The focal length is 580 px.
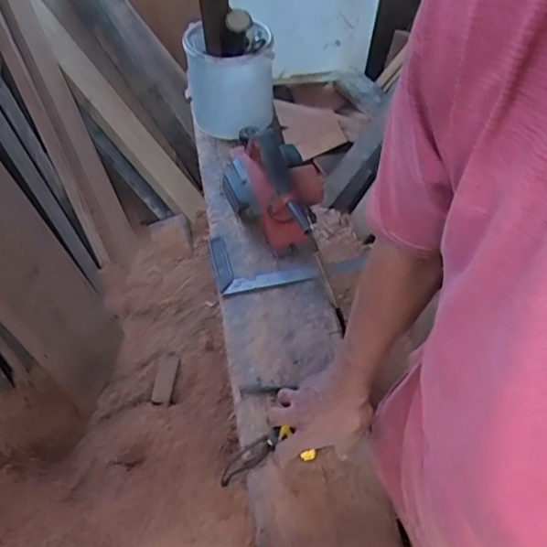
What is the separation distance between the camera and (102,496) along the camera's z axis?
3.066 feet

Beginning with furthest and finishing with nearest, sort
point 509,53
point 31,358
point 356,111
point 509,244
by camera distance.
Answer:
point 356,111 → point 31,358 → point 509,244 → point 509,53

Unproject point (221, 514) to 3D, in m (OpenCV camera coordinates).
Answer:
(-0.085, 0.399, 0.954)

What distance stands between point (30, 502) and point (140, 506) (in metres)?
0.173

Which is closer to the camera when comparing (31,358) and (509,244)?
(509,244)

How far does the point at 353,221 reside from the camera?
189.0cm

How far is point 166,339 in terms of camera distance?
129.0cm

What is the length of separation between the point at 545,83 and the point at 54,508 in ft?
3.035

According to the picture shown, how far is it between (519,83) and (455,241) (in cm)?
10.1

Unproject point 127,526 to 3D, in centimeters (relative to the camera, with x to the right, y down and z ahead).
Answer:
(-22.3, 38.6, 88.0)

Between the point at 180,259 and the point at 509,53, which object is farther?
the point at 180,259

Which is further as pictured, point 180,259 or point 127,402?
point 180,259

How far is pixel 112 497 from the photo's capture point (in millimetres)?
928

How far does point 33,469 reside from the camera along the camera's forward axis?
0.976 m

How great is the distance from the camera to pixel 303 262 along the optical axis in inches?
39.73

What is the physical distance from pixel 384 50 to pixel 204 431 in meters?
1.893

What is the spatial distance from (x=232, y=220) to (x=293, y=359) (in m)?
0.341

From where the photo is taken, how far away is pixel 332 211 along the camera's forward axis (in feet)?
6.234

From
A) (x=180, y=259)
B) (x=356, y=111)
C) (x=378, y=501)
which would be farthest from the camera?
(x=356, y=111)

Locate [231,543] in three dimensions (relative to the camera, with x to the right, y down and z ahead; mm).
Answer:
(-66, 427, 910)

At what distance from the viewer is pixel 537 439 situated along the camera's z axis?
1.031 ft

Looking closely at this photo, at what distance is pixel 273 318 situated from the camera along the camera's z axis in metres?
0.923

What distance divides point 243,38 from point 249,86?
94 mm
